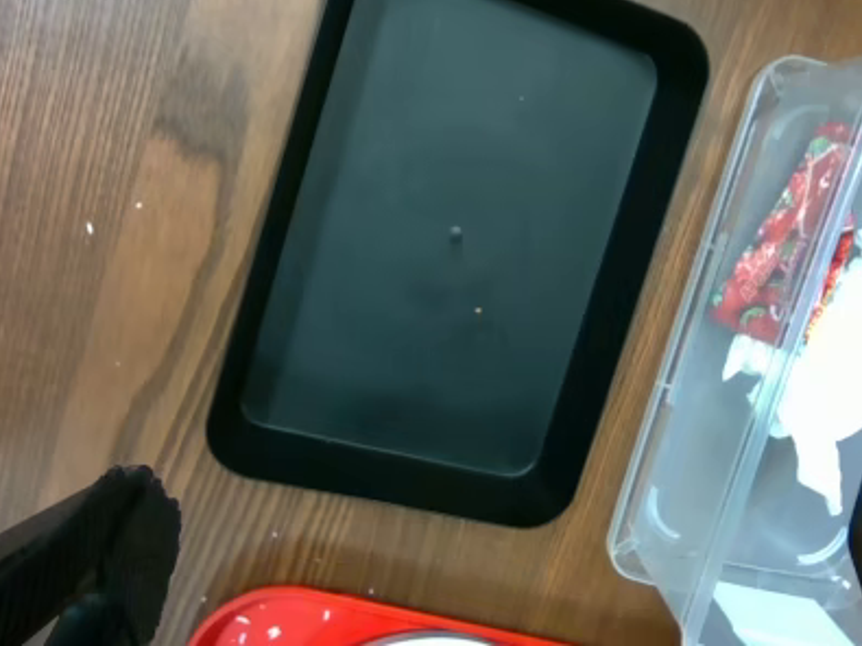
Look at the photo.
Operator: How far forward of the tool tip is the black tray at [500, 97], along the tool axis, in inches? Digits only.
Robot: 11.9
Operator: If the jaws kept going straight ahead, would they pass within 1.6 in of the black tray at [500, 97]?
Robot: yes
